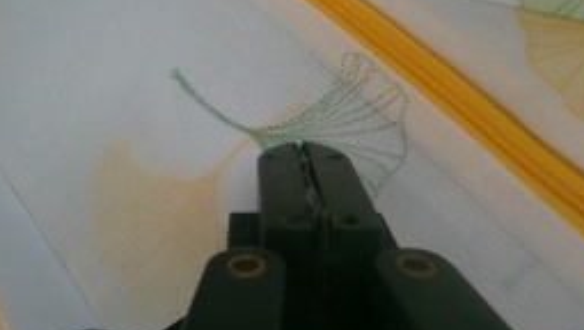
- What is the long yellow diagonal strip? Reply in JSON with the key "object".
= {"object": "zipper"}
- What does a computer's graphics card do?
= It processes and produces the images shown on the screen.
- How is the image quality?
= Dim, soft and slightly blurry.
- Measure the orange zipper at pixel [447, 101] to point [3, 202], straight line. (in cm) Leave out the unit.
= 11.2
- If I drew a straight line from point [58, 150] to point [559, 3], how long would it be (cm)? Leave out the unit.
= 13.1
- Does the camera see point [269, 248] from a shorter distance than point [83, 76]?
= Yes.
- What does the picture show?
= A black gripper is over pale fabric with a yellow zipper and green and yellow fan-shaped leaf designs.
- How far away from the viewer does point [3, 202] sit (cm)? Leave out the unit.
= 12.2
